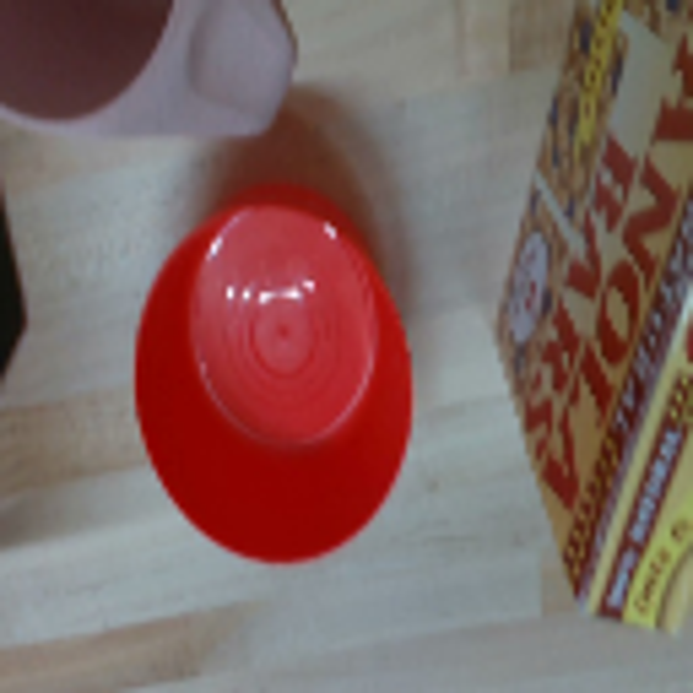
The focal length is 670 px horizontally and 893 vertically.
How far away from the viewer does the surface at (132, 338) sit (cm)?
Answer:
31.1
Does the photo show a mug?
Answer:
yes
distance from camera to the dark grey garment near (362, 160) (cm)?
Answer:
not in this picture
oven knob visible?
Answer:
no
